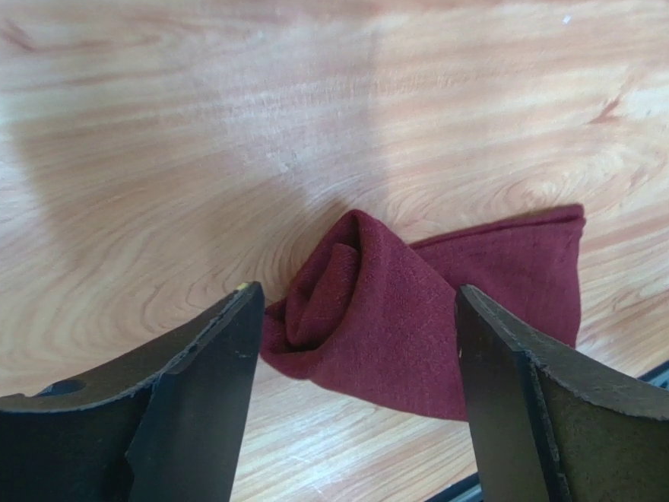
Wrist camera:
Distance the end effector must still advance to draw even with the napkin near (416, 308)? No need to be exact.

Measured along the approach axis, the fingertips are short of the napkin near (416, 308) by 3 cm.

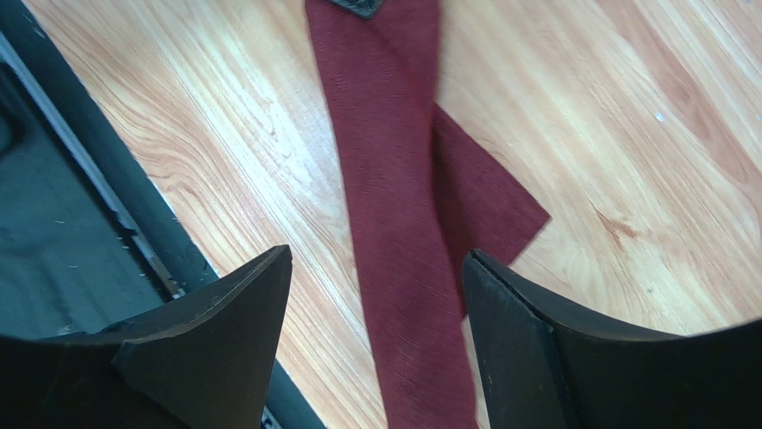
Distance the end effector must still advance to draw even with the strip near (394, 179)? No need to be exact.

Measured along the approach axis, the fingertips are short of the strip near (394, 179) by 5 cm.

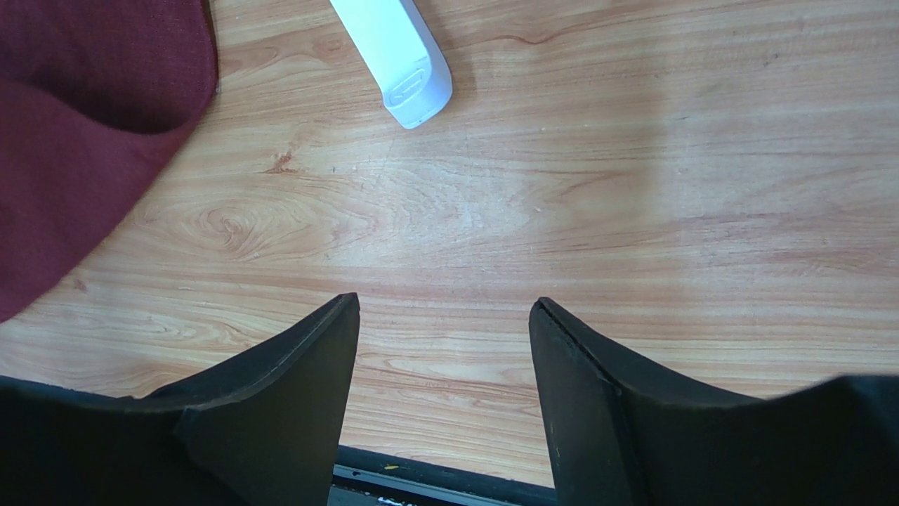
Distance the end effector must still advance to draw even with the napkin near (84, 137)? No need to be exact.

Measured along the approach axis, the fingertips are short of the napkin near (84, 137) by 19 cm.

